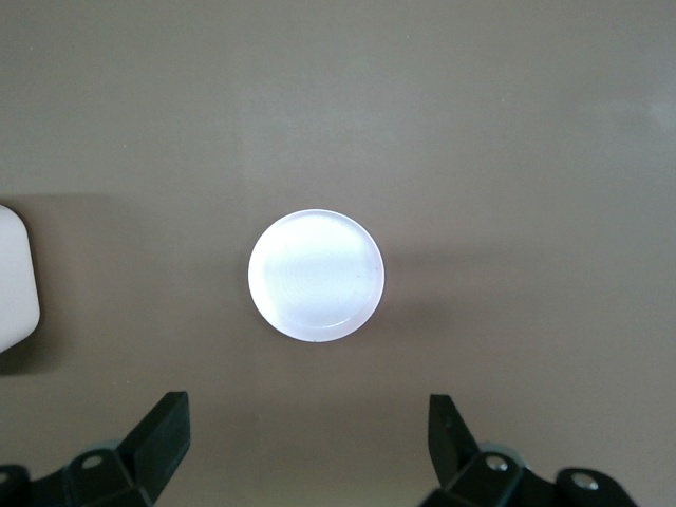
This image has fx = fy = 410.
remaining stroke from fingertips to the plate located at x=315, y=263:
40.9 centimetres
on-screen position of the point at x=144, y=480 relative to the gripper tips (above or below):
below
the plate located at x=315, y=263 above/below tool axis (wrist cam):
up: 0.1 centimetres
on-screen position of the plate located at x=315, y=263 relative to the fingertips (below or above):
above
